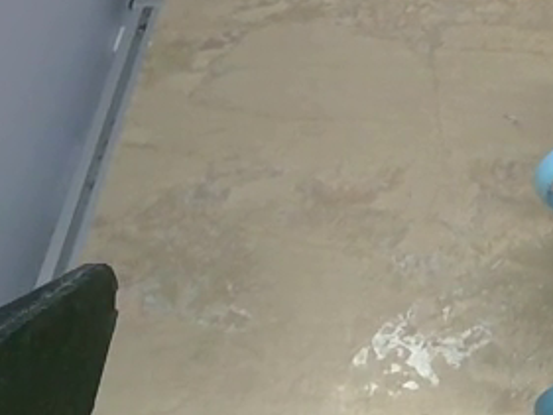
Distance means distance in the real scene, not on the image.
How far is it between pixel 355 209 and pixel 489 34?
0.556 ft

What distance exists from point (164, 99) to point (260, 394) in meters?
0.238

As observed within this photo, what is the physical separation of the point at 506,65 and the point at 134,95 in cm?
27.3

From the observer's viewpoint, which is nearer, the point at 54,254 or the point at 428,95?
the point at 428,95

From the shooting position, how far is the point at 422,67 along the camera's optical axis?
1.750ft

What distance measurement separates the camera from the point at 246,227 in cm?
50.1

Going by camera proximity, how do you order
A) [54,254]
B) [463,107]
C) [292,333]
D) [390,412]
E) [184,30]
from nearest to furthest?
[390,412] → [292,333] → [463,107] → [54,254] → [184,30]

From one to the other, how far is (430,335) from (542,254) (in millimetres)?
83

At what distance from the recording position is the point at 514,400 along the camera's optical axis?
40.3cm

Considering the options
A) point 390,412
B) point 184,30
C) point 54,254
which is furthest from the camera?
point 184,30

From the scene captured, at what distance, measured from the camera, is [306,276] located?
1.548 feet

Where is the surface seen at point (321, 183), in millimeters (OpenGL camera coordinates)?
(30, 16, -503)

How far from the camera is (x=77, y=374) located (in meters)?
0.135

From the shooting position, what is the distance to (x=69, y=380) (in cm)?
13.2

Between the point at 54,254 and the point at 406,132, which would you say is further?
the point at 54,254

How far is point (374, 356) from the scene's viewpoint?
435mm

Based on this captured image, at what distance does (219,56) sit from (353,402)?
0.286 metres

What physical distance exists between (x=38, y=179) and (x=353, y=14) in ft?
0.847

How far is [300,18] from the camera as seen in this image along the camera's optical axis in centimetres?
58.6

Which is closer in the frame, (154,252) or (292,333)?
(292,333)

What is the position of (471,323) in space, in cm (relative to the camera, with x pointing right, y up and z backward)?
(11.1, -6.6, -43.0)

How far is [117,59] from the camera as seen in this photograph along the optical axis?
24.99 inches

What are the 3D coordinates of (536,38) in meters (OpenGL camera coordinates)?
(0.186, 0.121, -0.523)
